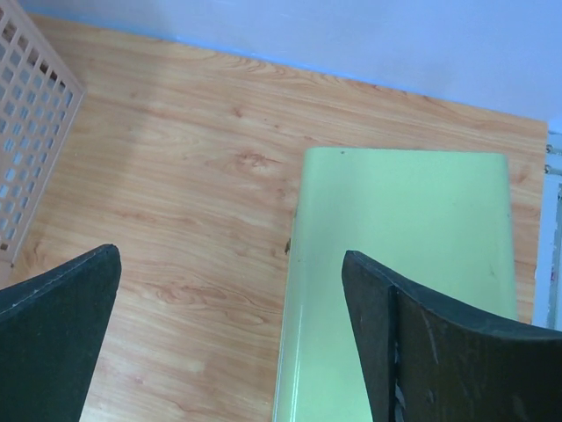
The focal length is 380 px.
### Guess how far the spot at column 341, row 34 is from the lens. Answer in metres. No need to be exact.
About 0.46 metres.

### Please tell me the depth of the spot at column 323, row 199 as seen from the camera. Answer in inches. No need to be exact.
About 11 inches.

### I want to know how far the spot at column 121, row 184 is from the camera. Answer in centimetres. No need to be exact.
About 47 centimetres.

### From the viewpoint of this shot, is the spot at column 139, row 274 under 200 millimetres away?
No.

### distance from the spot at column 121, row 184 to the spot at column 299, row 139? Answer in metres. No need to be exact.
About 0.24 metres.

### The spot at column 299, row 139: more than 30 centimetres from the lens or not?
Yes.

